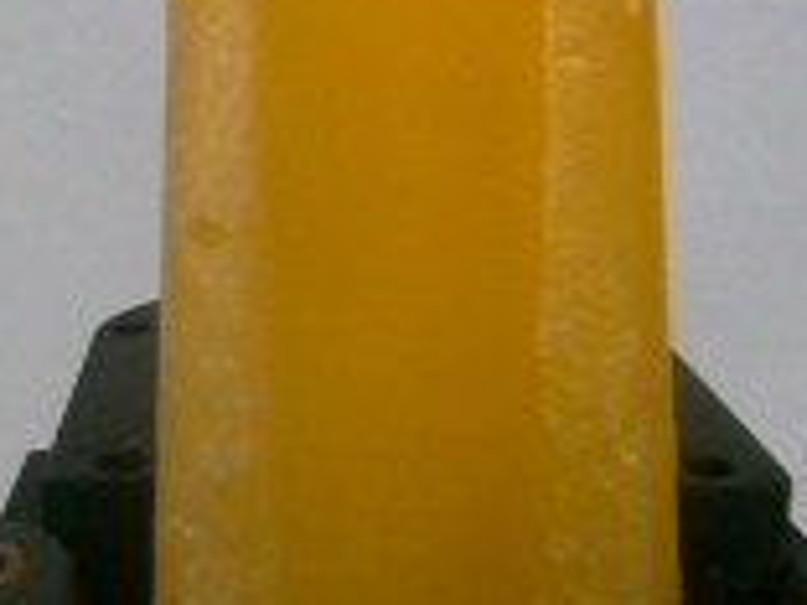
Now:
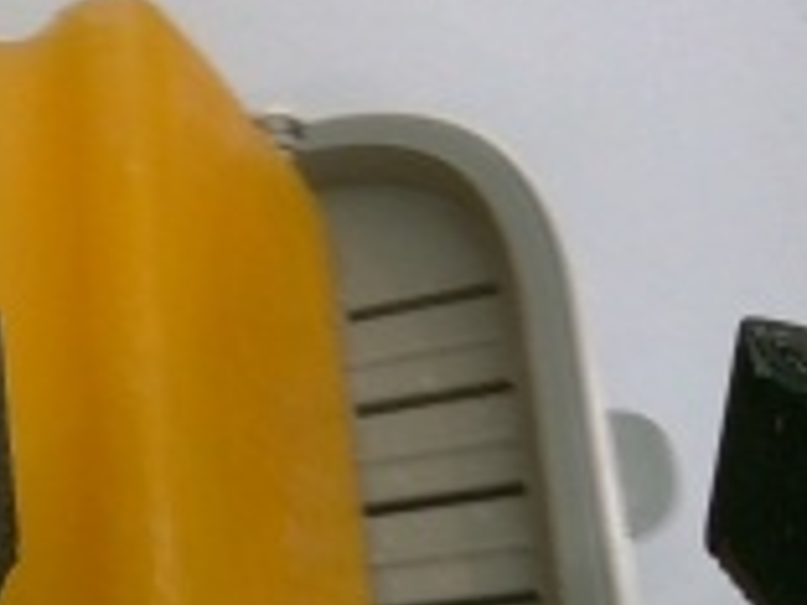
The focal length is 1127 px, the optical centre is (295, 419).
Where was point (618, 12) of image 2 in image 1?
out of view
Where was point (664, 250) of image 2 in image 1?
out of view
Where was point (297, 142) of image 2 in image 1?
out of view
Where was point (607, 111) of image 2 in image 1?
out of view
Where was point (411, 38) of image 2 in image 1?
out of view
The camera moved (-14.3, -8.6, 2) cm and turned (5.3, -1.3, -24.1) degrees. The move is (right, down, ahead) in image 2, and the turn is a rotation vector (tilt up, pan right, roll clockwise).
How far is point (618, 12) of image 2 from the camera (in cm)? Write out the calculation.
Match in image 1: out of view, so can't triangulate
Estimated depth ≈ 25.6 cm
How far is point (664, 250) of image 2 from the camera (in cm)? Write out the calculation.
Match in image 1: out of view, so can't triangulate
Estimated depth ≈ 23.9 cm
